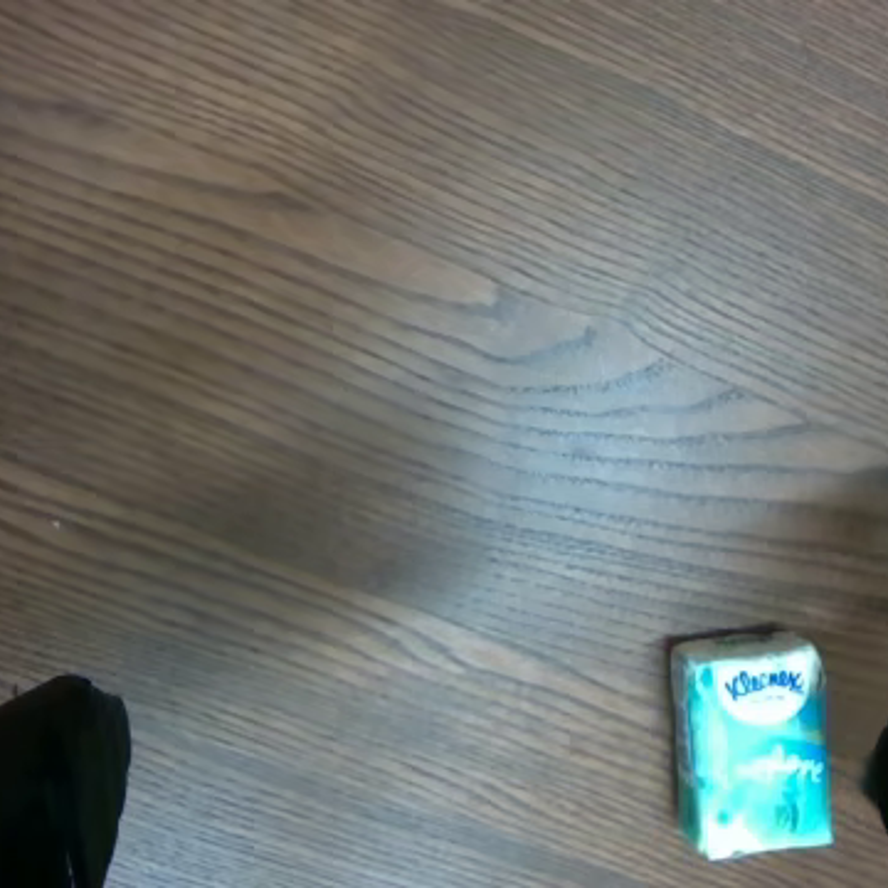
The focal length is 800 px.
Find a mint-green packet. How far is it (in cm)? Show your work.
Position in the image: (746, 677)
Opposite edges: (678, 749), (826, 741)
Apparent size = √((826 - 678)² + (749 - 741)²) = 148 px
Actual size ≈ 5.2 cm
Depth = focal length · actual size / apparent size = 800 · 5.2 / 148 = 28.1 cm
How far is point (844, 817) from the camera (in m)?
0.325
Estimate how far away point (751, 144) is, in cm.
30.2
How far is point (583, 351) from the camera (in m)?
0.298
